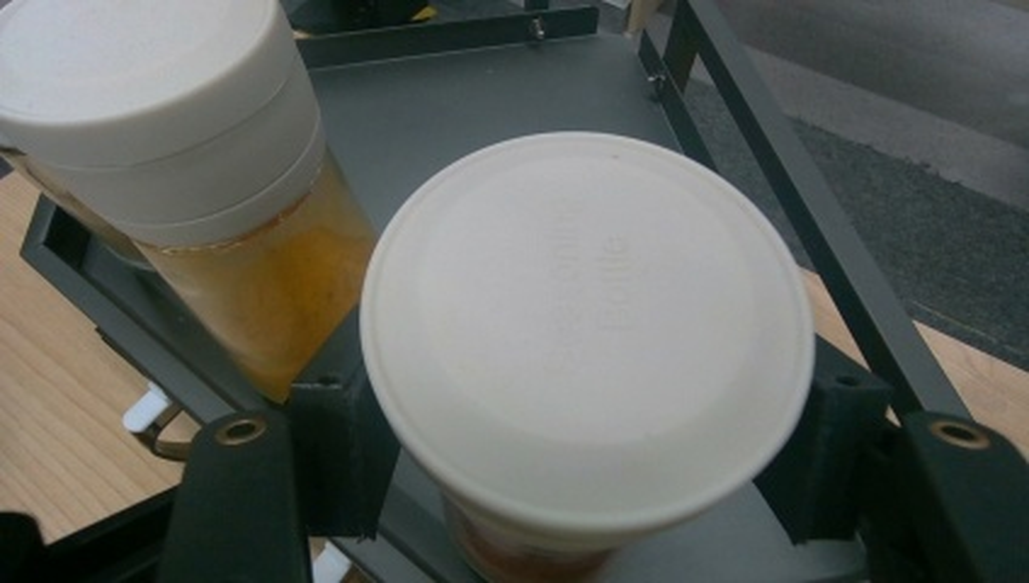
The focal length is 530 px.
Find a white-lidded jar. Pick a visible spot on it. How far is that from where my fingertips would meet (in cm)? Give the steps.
Where the fingertips would meet: at (555, 322), depth ~ 11.2 cm
White-lidded jar: at (158, 105), depth ~ 8.3 cm
Ahead = object depth - fingertip depth = 8.3 - 11.2 = -2.9 cm
Right of the fingertips ~ -6.5 cm
Down from the fingertips ~ -3.6 cm
Total distance = sqrt(ahead**2 + right**2 + down**2) = sqrt((-2.9)**2 + (-6.5)**2 + (-3.6)**2) = 8.0 cm
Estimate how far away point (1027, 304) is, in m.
0.999
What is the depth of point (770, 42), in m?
1.428
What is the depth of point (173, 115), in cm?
8.4
